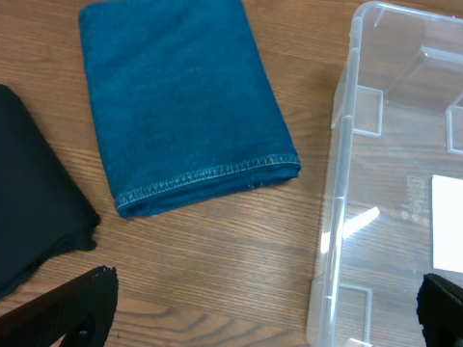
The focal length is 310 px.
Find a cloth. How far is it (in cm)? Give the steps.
Position in the image: (195, 144)
Edges: (94, 116), (264, 73)
Size in pixels = sqrt((264 - 94)^2 + (116 - 73)^2) = 175 px
Physical size: about 21.2 cm
Depth = focal length * physical size / size in pixels = 310 * 21.2 / 175 = 37.6 cm
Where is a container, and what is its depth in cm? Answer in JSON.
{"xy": [449, 205], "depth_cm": 41.1}
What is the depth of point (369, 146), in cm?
43.2
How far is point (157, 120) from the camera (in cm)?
36.0
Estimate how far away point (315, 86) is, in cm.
46.2
